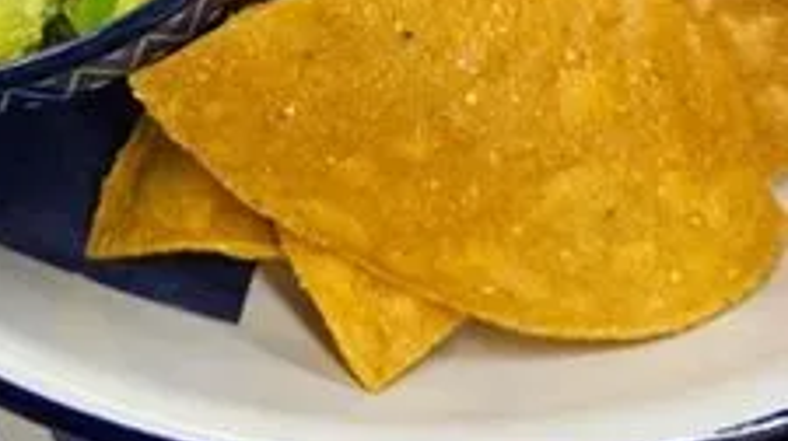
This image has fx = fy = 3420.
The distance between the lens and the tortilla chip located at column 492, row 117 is 0.48 m.
